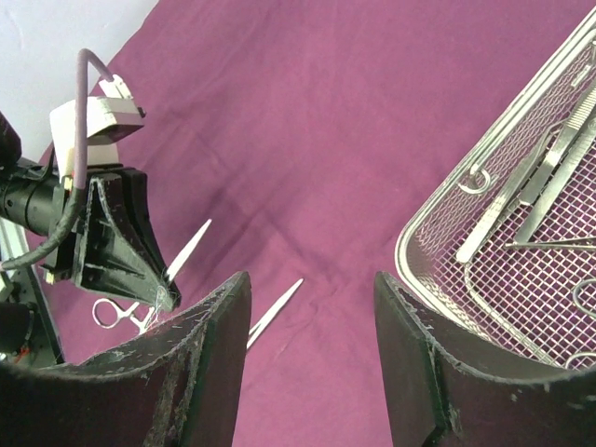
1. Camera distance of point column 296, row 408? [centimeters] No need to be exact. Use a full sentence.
Seen from the camera, point column 296, row 408 lies at a depth of 32 cm.
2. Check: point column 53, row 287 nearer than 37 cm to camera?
No.
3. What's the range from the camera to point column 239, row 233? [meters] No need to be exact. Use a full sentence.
Looking through the camera, point column 239, row 233 is about 0.41 m away.
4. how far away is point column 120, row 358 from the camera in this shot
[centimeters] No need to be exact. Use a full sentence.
Measured from the camera, point column 120, row 358 is 8 cm away.
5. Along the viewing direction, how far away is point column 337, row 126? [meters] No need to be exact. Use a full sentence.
From the viewpoint of this photo, point column 337, row 126 is 0.38 m away.
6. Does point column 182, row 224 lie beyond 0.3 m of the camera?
Yes.
